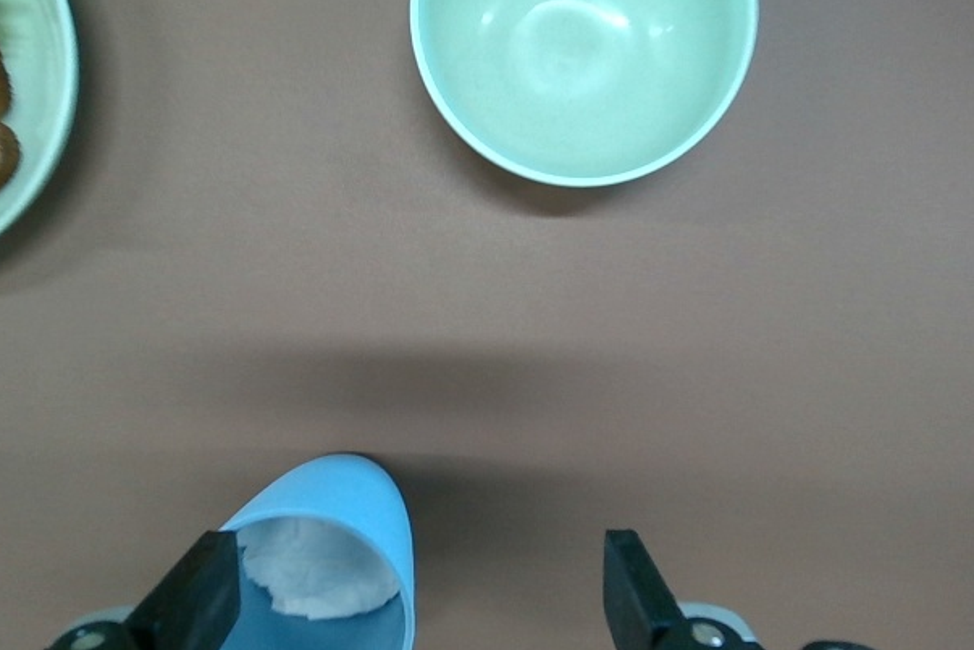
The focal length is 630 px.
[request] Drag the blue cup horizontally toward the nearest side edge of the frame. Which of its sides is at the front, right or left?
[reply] Left.
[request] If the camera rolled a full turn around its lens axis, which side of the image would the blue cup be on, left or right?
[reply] Left.
